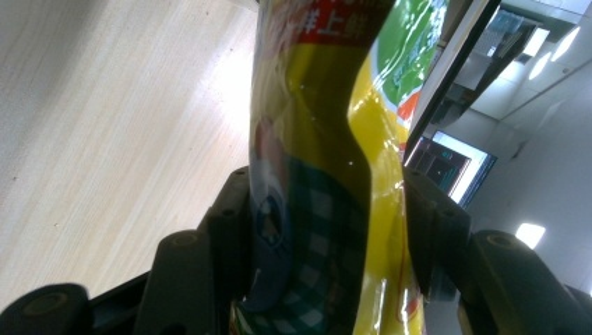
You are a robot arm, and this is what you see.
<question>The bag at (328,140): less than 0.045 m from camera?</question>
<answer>Nope.</answer>
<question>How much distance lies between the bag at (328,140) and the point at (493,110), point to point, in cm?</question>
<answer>It comes to 481 cm.</answer>
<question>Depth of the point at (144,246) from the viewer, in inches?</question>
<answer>The camera is 10 in from the point at (144,246).</answer>
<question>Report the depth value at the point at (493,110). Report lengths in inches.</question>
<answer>Its depth is about 158 in.</answer>
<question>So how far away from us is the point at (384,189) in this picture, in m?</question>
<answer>Close to 0.07 m.</answer>
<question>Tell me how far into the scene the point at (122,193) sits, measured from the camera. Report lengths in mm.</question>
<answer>The depth is 227 mm.</answer>
